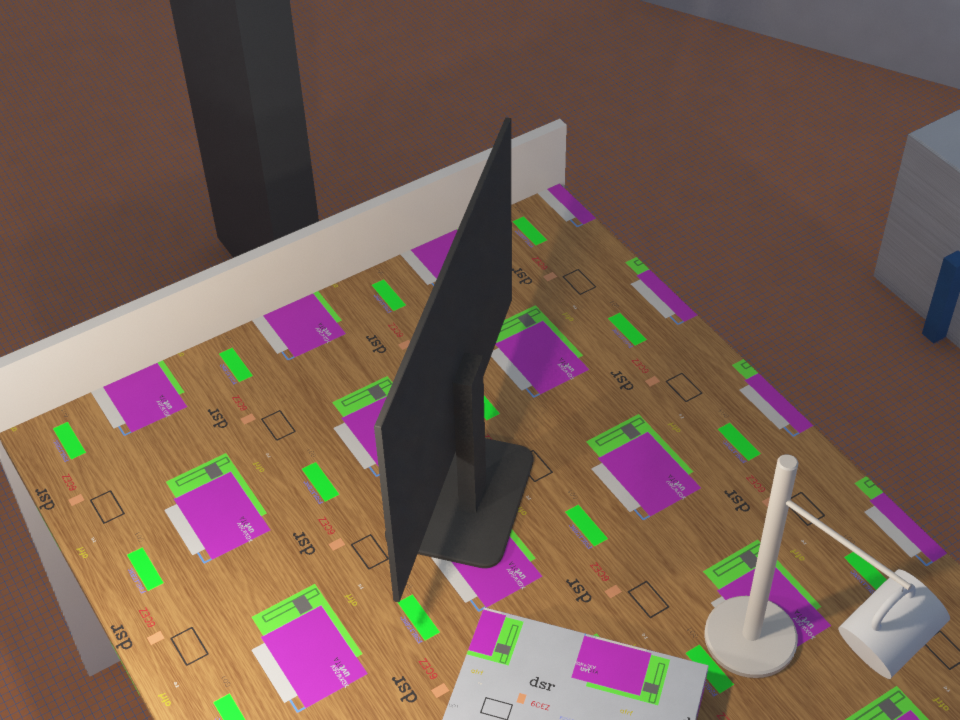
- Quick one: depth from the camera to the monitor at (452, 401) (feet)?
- 6.3 ft
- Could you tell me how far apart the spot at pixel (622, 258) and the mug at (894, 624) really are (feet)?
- 3.1 ft
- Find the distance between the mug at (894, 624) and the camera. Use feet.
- 5.4 ft
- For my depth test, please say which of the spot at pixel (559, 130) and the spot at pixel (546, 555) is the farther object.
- the spot at pixel (559, 130)
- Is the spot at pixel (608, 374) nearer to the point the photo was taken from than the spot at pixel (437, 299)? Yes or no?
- no
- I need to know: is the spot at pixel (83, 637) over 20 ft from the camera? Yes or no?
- no
